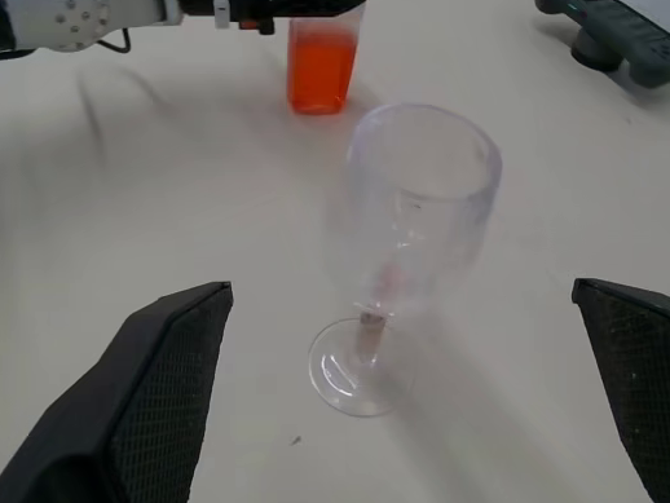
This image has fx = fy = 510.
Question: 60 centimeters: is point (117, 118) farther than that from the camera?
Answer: No.

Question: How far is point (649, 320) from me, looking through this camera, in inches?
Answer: 3 inches.

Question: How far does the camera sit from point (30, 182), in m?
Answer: 0.39 meters.

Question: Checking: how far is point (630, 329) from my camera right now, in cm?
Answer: 8 centimeters.

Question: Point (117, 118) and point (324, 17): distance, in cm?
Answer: 20 centimeters.

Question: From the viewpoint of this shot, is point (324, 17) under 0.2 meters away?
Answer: No.

